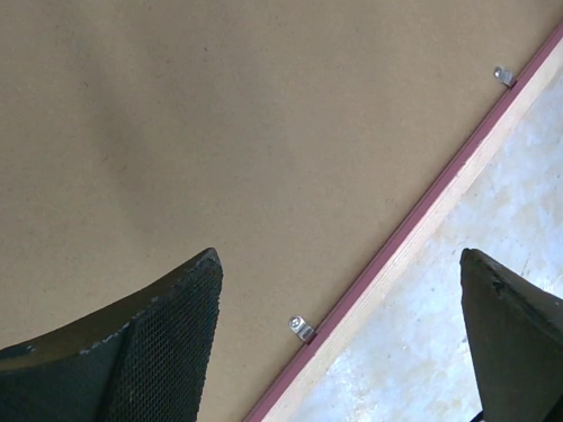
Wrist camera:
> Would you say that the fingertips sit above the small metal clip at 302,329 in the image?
Yes.
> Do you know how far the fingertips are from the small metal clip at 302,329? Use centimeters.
13.7 centimetres.
